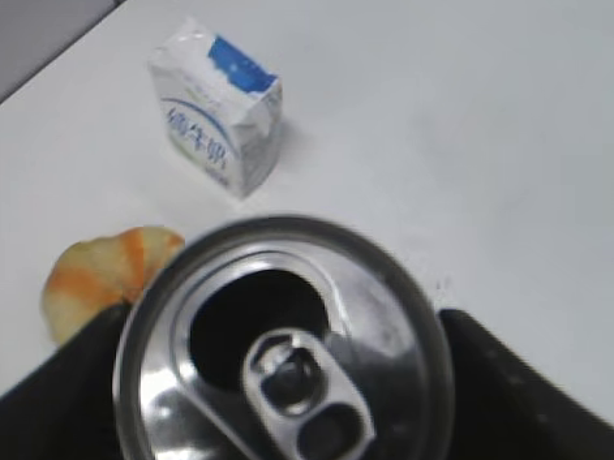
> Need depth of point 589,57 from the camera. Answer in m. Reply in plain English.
Point 589,57 has a depth from the camera of 0.456 meters.
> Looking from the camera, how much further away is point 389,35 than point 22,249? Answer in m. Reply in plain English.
How much farther point 389,35 is than point 22,249 from the camera: 0.061 meters.
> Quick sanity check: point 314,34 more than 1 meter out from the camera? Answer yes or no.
No.
